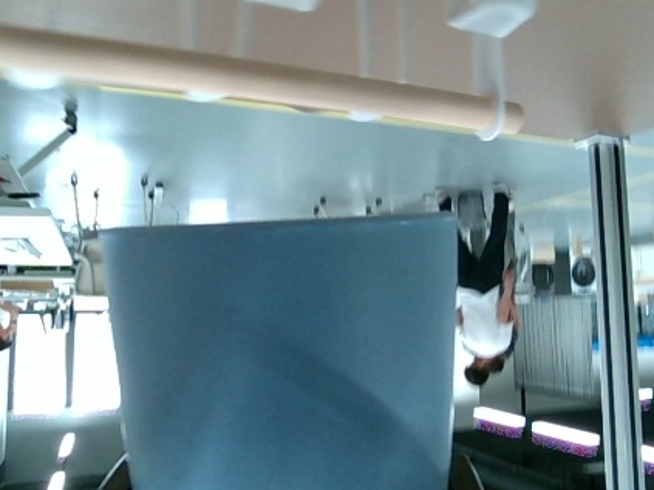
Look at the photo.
Need depth of the surface at (387, 110) from the camera. (in cm) Number only.
22.9
camera to the surface at (211, 449) distance pls
(in cm) Number only.
10.8
What distance separates the light-blue cup near (285, 394) from the camera (cm)? Number only.
10.5
